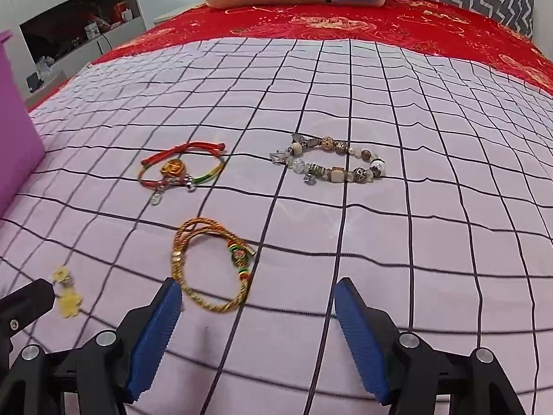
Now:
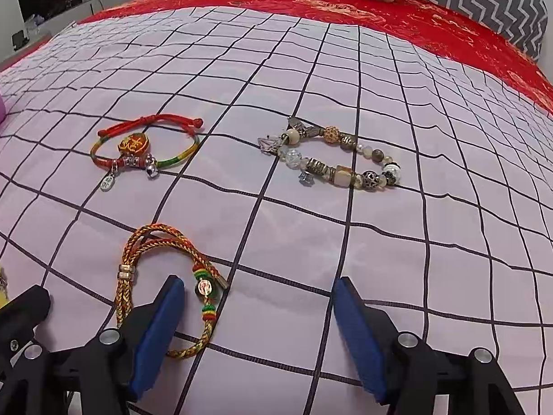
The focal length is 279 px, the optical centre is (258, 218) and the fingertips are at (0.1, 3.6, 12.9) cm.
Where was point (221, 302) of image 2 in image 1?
[254, 266]
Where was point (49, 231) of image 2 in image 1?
[111, 239]
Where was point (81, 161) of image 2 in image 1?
[131, 185]
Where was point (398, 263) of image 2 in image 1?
[386, 232]
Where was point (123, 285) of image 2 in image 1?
[176, 266]
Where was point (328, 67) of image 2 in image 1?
[323, 84]
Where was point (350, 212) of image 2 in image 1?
[345, 199]
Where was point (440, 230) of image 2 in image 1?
[421, 206]
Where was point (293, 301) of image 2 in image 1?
[305, 264]
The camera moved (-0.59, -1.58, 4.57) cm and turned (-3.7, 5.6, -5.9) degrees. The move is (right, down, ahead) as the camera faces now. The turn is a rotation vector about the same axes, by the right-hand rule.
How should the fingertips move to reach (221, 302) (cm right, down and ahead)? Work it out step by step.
Same point in image 1: (254, 266)
Lens distortion: small
Corrected for the turn = (254, 266) rotated by (3.7, -5.6, 5.9) degrees = (223, 246)
Shift in y = 246 − 302 = -56 px
Pixels from centre = 246 − 218 = 28 px
Depth = (focal length × move down − pixels from centre × move ahead) / shift = (279 × (-1.58) − 28 × 4.57) / (-56) = (-440.82 − 127.96) / (-56) = -568.78 / (-56) = 10.2 cm
Right of the camera = (x − centre x) × depth / focal length = (221 − 258) × 10.2 / 279 = -1.4 cm
Down from the camera = (y − centre y) × depth / focal length = (302 − 218) × 10.2 / 279 = 3.1 cm
From the fingertips = (right, down, depth) − fingertips = (-1.4, 3.1, 10.2) − (0.1, 3.6, 12.9) = (-1.5, -0.5, -2.7) cm
Between the fingers? maybe
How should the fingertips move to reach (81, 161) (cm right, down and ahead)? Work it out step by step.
Same point in image 1: (131, 185)
Lens distortion: too large to triangulate
Depth by eye ≈ 15.4 cm
Right of the camera ≈ -11.6 cm
Down from the camera ≈ -3.7 cm
From the fingertips = (right, down, depth) − fingertips = (-11.6, -3.7, 15.4) − (0.1, 3.6, 12.9) = (-11.7, -7.3, 2.5) cm
Between the fingers? no
